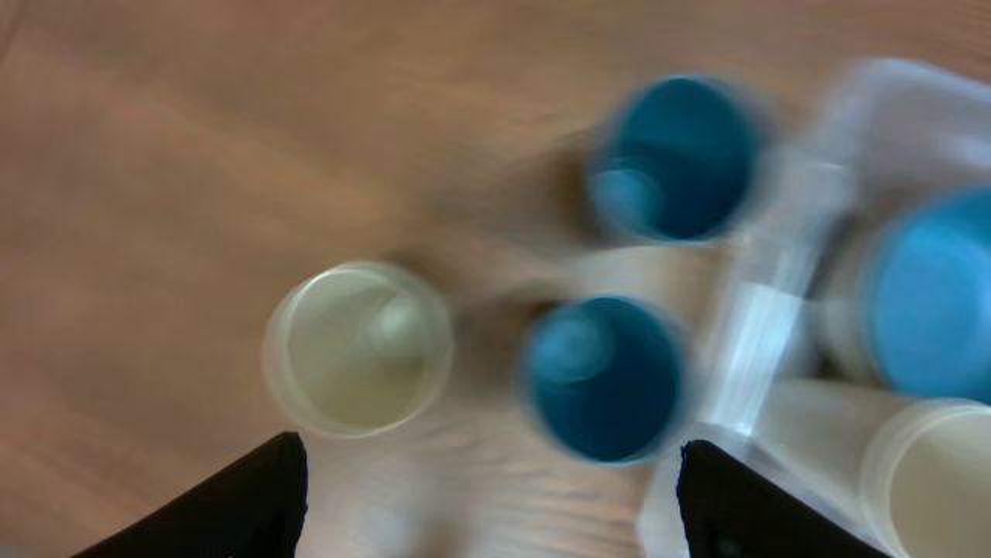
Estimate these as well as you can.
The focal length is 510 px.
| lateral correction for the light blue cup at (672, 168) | 0.130 meters to the right |
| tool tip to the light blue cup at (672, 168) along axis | 0.302 meters |
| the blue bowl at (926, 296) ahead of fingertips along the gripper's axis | 0.276 meters |
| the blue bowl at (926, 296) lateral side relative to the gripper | right |
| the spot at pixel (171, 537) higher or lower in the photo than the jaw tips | lower |
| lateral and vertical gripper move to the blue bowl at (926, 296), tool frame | 0.337 meters to the right and 0.111 meters down |
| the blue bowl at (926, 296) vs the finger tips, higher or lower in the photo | higher |
